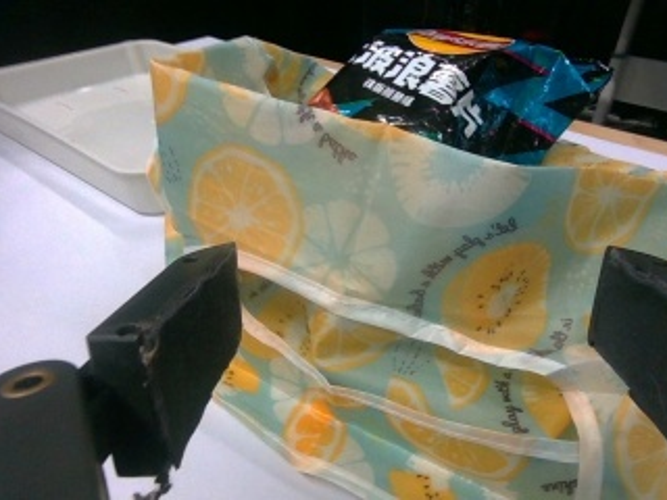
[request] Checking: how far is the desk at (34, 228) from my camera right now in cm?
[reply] Approx. 32.7cm
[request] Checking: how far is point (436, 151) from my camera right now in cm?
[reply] Approx. 14.4cm
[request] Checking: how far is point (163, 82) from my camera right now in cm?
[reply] Approx. 17.1cm
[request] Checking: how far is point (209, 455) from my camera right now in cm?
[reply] Approx. 19.0cm
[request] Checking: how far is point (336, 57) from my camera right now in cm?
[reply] Approx. 166.0cm
